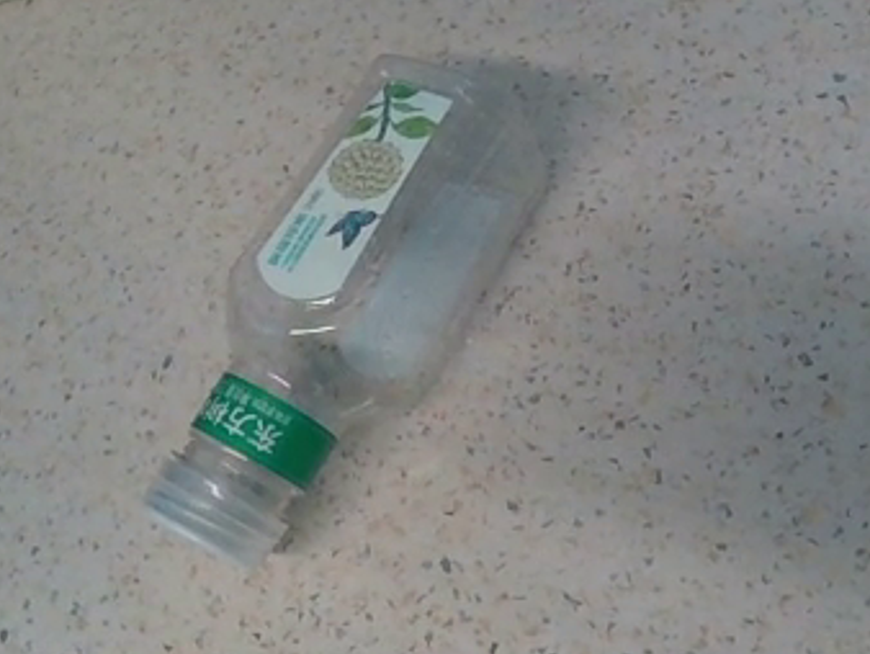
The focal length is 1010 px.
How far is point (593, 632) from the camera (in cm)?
28.2
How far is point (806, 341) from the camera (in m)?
0.303
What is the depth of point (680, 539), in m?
0.287
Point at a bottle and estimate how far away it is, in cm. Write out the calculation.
Pixel: (356, 292)
Opposite edges: (245, 248), (438, 372)
Span in pixels = √((438 − 245)² + (372 − 248)²) = 229 px
Real span ≈ 7.3 cm
Distance from the camera = focal length × real span ÷ span in pixels = 1010 × 7.3 ÷ 229 = 32.2 cm
